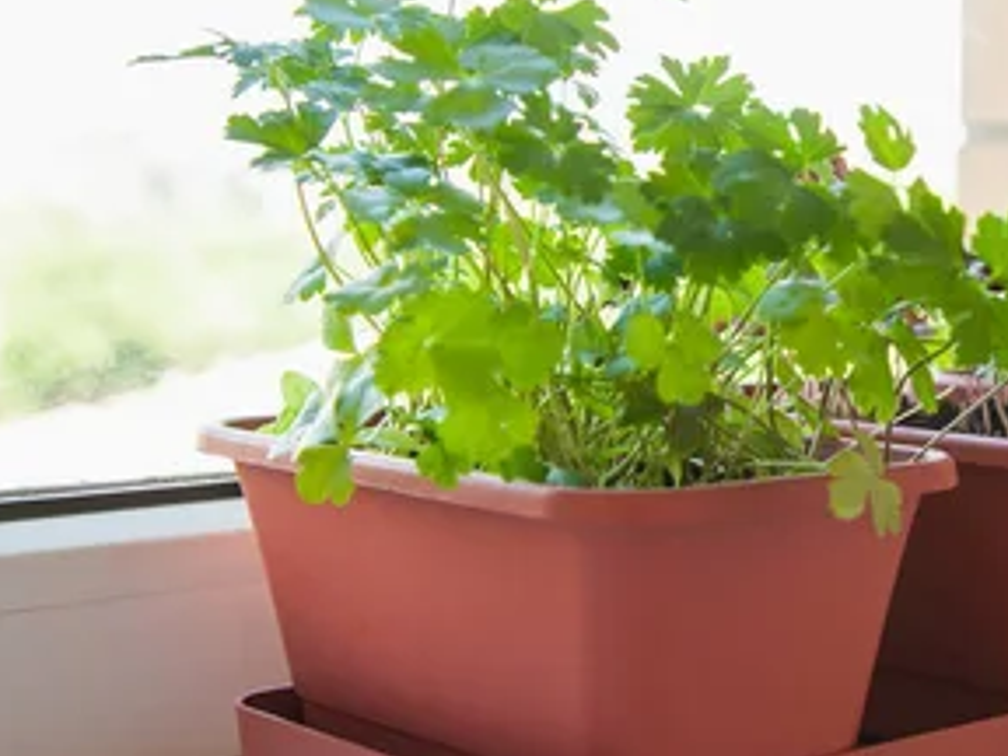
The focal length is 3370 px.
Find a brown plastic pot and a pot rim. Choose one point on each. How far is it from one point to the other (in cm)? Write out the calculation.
Brown plastic pot: pixel (579, 614), depth: about 62.3 cm
Pot rim: pixel (568, 502), depth: about 61.1 cm
Difference across the image: about 2.1 cm
Depth difference = 62.3 - 61.1 = 1.2 cm
Straight-line distance = sqrt(difference across the image^2 + depth difference^2) = sqrt(2.1^2 + 1.2^2) = 2.4 cm
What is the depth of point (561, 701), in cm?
63.3
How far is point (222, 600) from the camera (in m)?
0.747
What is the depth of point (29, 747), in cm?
71.6
